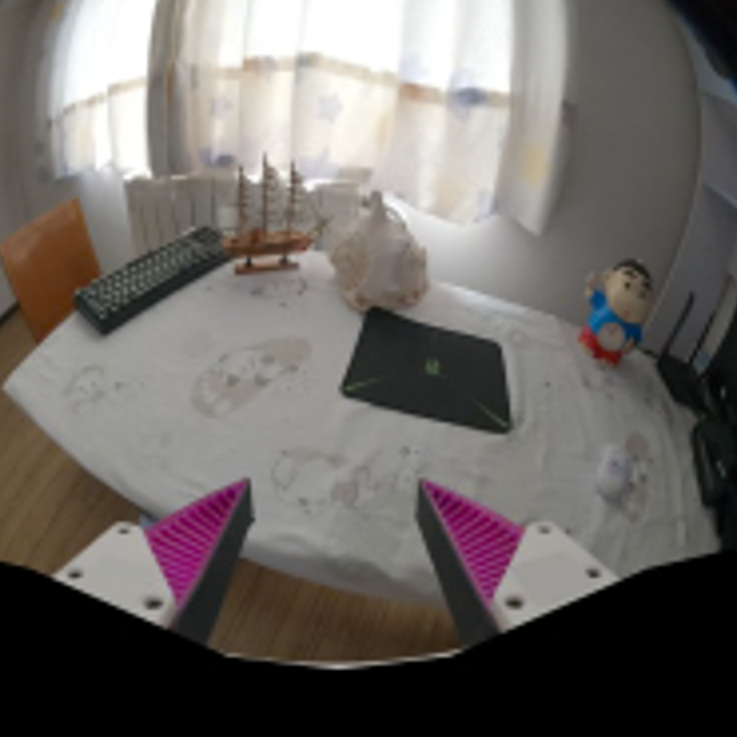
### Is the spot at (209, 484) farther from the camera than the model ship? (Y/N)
N

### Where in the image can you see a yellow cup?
This photo doesn't show any yellow cup.

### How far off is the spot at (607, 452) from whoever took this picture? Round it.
around 17 in

